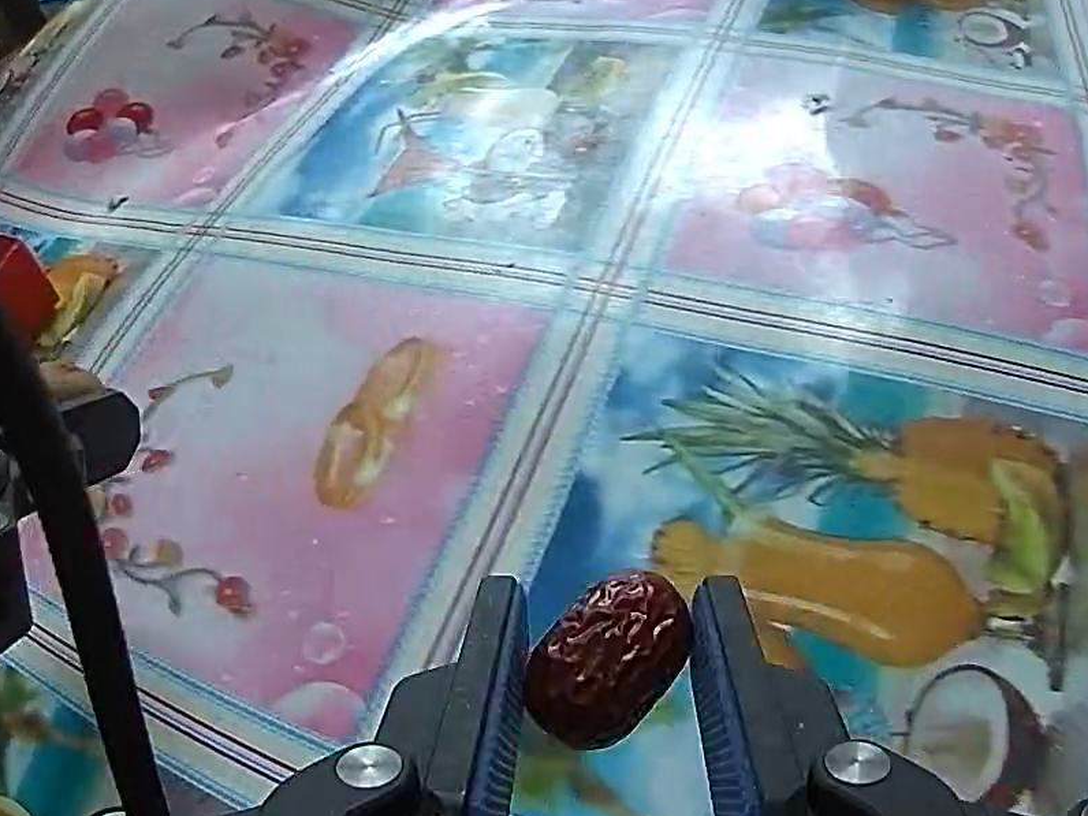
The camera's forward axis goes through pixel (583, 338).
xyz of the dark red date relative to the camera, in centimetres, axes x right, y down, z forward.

0.4, 3.4, 11.3

